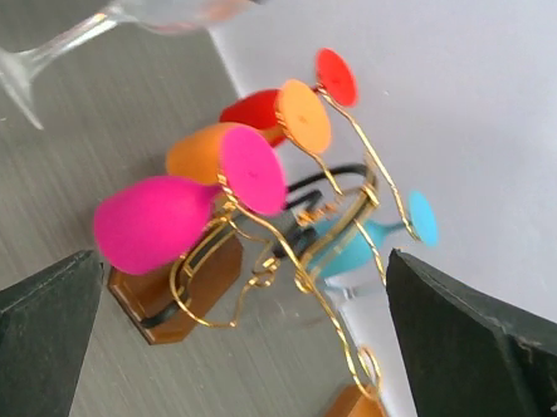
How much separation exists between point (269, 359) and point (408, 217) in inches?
11.56

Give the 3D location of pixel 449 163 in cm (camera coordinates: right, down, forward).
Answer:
(24.8, -6.5, 73.4)

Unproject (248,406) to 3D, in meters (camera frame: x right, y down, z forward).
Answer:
(-0.042, 0.268, 0.670)

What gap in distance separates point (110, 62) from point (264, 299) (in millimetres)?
413

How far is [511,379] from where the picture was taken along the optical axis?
0.270 ft

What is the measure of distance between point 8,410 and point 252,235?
2.258ft

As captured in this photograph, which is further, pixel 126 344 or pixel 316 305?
pixel 316 305

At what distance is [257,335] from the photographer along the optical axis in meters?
0.721

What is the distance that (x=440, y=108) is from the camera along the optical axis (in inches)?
28.18

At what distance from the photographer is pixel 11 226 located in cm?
50.7

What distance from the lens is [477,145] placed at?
706 millimetres

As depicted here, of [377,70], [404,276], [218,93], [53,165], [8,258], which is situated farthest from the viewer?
[218,93]

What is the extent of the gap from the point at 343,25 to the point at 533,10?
25.4 cm

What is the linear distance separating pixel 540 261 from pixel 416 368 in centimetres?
67.2

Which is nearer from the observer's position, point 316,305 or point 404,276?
point 404,276

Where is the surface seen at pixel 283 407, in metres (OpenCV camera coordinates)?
(0.007, 0.288, 0.717)

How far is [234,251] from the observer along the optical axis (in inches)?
28.62

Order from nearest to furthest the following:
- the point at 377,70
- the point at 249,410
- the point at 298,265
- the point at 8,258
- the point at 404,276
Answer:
the point at 404,276 < the point at 298,265 < the point at 8,258 < the point at 249,410 < the point at 377,70

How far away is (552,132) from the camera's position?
65.3 cm

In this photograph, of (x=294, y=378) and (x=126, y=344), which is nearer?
(x=126, y=344)

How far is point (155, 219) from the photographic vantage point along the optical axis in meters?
0.414

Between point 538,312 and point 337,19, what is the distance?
52.2 centimetres

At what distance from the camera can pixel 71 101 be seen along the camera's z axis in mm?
608
